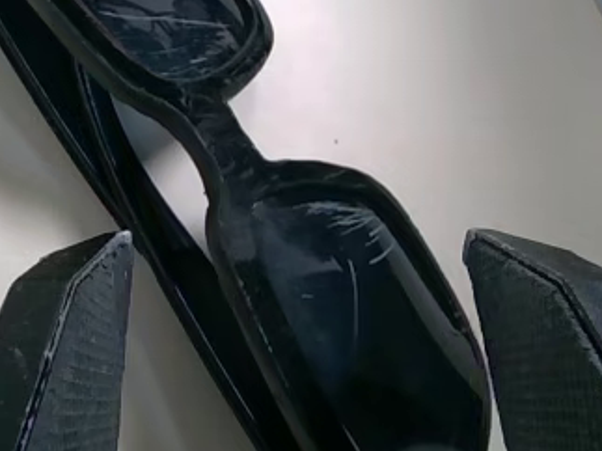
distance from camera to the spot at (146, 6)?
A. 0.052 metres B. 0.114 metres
B
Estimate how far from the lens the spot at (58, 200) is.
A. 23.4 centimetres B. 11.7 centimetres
B
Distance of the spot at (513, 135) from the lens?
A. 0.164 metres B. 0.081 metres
A
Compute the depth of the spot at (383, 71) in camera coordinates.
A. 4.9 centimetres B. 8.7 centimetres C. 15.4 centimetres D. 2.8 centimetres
C
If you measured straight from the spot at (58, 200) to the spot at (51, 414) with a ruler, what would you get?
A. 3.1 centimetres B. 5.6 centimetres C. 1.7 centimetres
B
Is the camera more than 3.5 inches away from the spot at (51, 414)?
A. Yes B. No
B
